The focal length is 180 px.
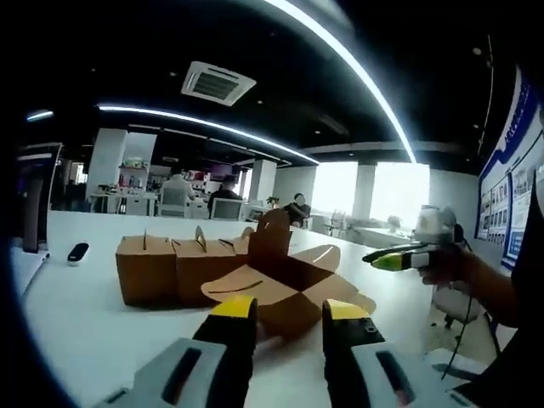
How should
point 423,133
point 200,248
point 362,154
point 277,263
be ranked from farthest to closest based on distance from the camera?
point 362,154 > point 423,133 > point 277,263 > point 200,248

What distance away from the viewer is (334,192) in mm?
4761

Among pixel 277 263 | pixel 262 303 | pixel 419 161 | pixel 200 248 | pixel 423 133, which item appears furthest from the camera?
pixel 419 161

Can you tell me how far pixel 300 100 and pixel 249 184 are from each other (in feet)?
11.69

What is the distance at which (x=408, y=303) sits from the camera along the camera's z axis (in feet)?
1.01

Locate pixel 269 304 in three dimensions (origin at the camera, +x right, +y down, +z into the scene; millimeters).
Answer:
(-16, 82, 156)

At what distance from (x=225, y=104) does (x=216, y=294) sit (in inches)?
119.23

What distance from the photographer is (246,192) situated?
18.492 feet

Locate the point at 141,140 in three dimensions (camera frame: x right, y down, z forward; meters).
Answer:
(-3.050, -1.652, 2.593)

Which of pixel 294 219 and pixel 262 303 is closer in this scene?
pixel 262 303

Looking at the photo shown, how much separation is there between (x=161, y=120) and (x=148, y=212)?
235.1 centimetres

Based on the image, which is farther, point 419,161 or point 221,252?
point 419,161

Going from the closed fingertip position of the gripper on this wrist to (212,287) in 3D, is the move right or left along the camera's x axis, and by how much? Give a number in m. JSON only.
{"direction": "left", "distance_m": 0.073}

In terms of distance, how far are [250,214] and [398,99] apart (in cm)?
399.6

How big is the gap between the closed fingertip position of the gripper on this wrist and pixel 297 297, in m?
0.07

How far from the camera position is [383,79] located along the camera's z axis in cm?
143.3

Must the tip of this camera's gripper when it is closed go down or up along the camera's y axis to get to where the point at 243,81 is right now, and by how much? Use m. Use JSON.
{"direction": "up", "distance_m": 1.812}

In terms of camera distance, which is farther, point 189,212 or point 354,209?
point 354,209

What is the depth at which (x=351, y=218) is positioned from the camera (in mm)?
4355

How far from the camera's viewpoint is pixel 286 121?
3274 millimetres

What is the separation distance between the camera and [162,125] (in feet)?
10.83

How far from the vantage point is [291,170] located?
5793 mm

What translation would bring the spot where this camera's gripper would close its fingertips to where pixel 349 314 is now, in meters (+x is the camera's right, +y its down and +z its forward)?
(0.039, 0.004, -0.038)

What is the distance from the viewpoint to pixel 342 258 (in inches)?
25.74

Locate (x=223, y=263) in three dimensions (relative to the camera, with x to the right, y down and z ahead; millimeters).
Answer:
(-95, 68, 258)

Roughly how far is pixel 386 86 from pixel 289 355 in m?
2.64

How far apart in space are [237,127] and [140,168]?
2353mm
